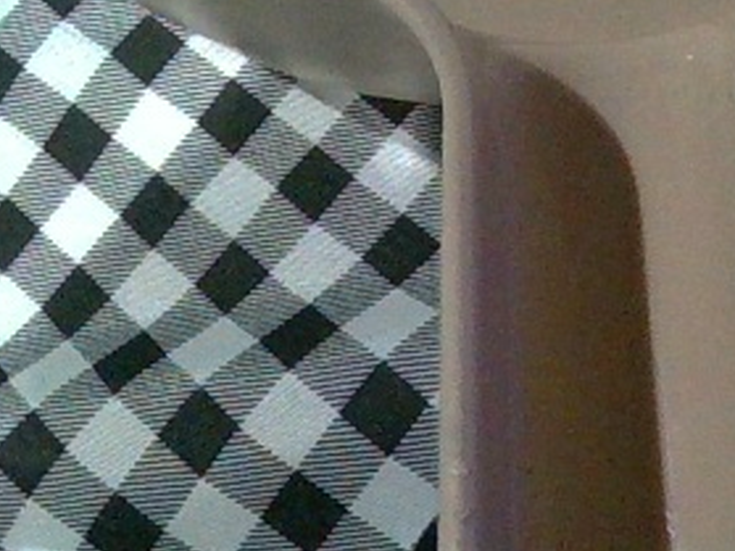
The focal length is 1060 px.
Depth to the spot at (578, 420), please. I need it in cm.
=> roughly 8.6 cm
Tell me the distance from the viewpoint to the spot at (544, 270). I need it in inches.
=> roughly 3.6 in
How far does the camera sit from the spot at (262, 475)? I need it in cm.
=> roughly 16.0 cm
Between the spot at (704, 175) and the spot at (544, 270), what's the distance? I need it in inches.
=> roughly 0.6 in
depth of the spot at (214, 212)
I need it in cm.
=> roughly 17.6 cm
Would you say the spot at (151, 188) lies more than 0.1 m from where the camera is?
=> yep
